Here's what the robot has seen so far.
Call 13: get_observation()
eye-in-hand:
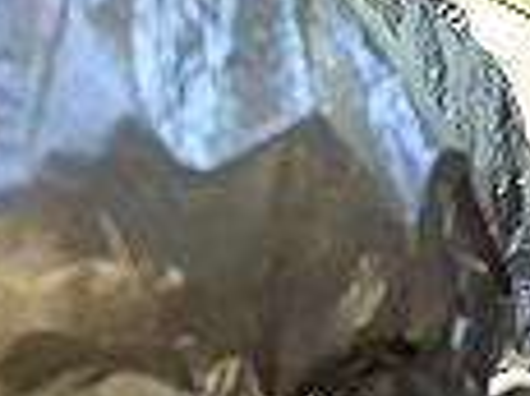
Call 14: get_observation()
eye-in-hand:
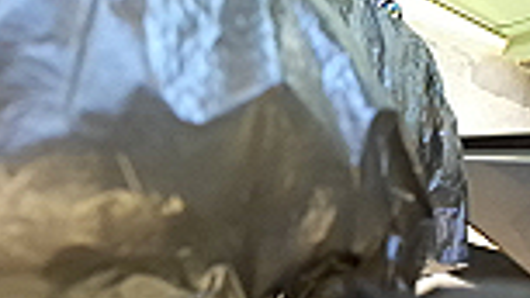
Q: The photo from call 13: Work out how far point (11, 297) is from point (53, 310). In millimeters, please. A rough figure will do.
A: 7
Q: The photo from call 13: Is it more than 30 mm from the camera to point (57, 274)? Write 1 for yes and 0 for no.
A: 1
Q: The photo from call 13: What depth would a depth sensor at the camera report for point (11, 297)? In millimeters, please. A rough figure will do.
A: 70
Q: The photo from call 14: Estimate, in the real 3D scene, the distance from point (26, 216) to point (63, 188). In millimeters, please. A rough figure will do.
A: 10
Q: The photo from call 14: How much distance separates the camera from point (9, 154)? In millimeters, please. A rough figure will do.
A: 65
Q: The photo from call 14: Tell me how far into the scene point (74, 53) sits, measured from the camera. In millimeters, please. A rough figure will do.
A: 69
